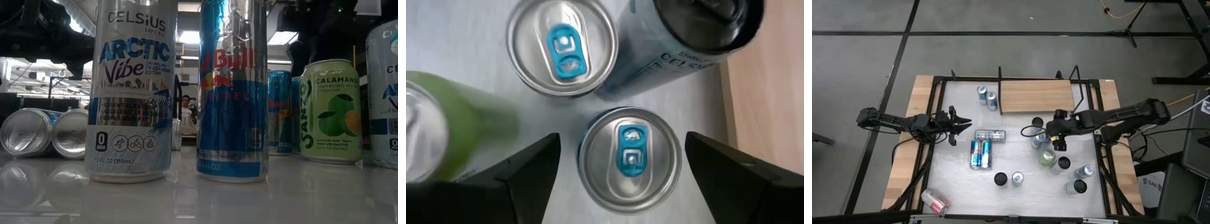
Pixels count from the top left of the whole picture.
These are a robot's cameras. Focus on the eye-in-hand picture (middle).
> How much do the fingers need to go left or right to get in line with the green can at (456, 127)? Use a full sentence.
With respect to the gripper tips, the lateral displacement of the green can at (456, 127) is 8.6 cm to the left.
